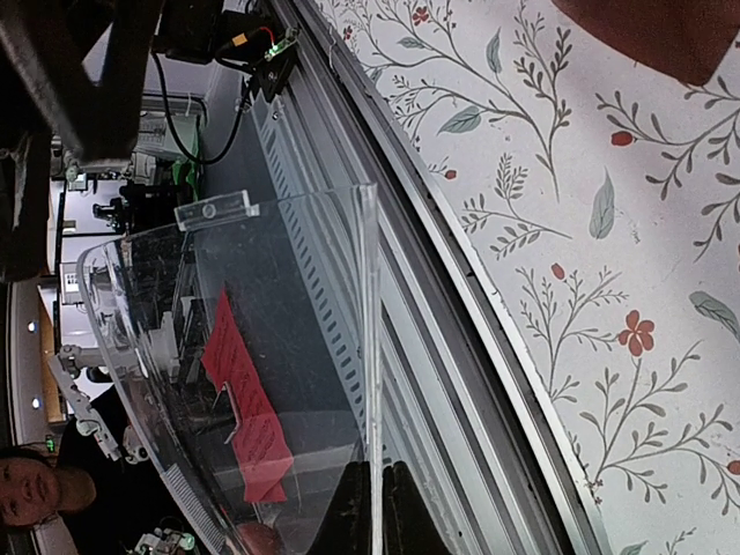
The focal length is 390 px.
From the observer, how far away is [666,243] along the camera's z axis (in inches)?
5.22

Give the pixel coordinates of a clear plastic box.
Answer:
[256,348]

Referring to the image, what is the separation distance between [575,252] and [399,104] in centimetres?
15.9

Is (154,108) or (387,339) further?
(154,108)

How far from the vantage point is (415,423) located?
10.23 inches

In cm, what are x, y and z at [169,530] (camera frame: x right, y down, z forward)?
(-42.5, 53.5, 63.2)

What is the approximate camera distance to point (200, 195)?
2.264 feet

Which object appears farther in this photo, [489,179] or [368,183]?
[368,183]

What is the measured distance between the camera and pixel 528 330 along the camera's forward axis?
190 mm

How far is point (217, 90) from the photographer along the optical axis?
0.60 m

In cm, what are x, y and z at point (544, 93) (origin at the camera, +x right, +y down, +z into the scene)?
(8.7, -9.2, 17.2)

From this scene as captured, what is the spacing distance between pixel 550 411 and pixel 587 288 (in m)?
0.07

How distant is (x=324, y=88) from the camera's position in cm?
33.2

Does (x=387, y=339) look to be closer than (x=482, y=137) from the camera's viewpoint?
No

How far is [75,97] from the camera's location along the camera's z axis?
0.06 meters

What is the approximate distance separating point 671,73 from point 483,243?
13.2 cm

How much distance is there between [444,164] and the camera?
229 millimetres

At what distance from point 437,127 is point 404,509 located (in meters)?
0.21
